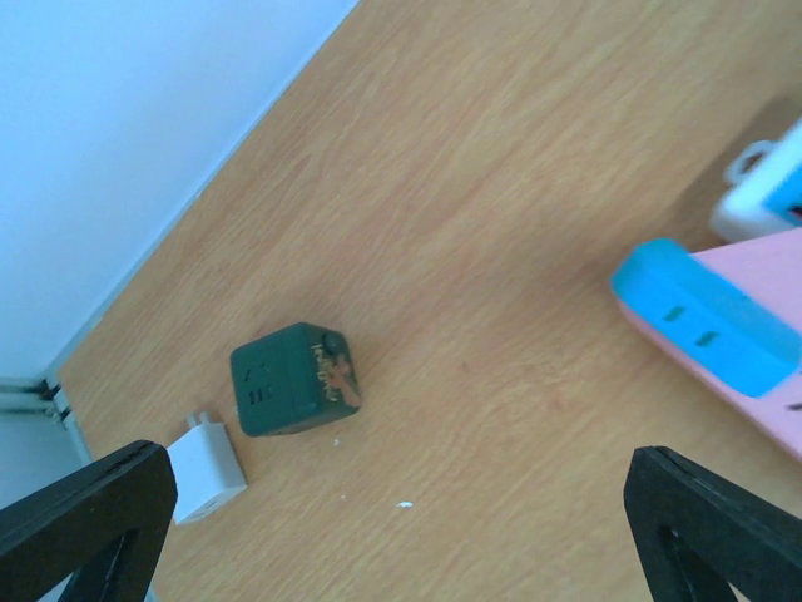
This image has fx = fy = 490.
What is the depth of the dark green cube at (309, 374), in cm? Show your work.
Actual span: about 7.6 cm
Endpoints: (234, 393), (352, 364)
Span in pixels = sqrt((352 - 234)^2 + (393 - 364)^2) = 122 px
Distance from the camera = focal length * actual span / span in pixels = 490 * 7.6 / 122 = 30.5 cm
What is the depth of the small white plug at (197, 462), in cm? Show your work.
Actual span: about 5.7 cm
Endpoints: (187, 432), (213, 510)
Span in pixels = sqrt((213 - 187)^2 + (510 - 432)^2) = 82 px
Distance from the camera = focal length * actual span / span in pixels = 490 * 5.7 / 82 = 34.1 cm
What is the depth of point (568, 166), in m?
0.30
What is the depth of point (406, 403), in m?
0.31
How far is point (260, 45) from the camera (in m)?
0.38
